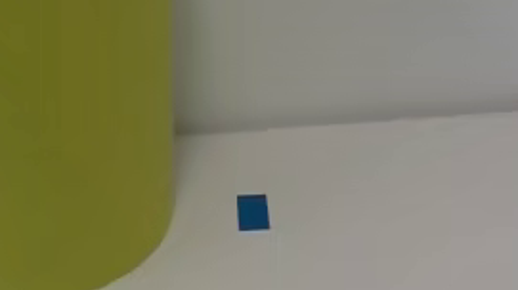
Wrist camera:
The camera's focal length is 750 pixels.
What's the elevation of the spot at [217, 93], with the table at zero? 1.2 inches.
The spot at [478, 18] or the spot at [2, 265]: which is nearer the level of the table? The spot at [2, 265].
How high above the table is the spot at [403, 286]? 0.0 inches.
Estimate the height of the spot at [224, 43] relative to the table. 2.7 inches.
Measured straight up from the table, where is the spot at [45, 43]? 5.8 inches.
